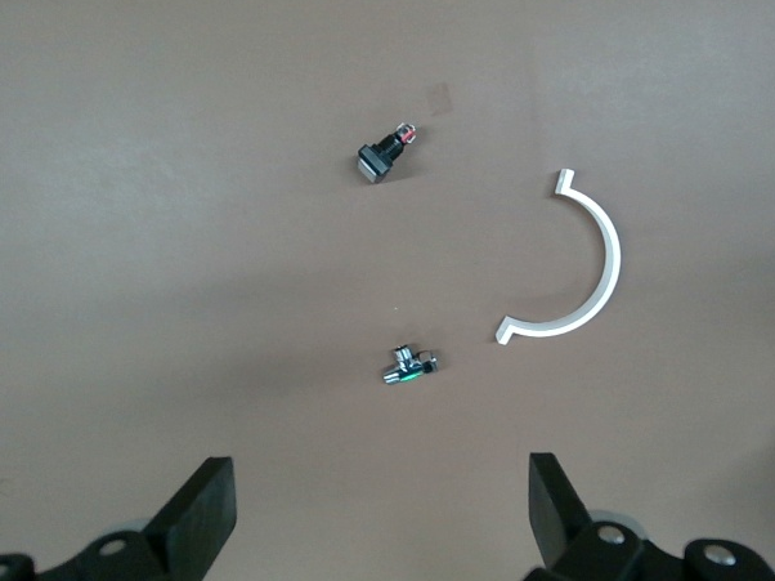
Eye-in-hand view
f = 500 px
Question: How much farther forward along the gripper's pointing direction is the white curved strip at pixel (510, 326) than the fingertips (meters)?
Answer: About 0.365 meters

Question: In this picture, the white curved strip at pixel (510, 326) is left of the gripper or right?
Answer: Right

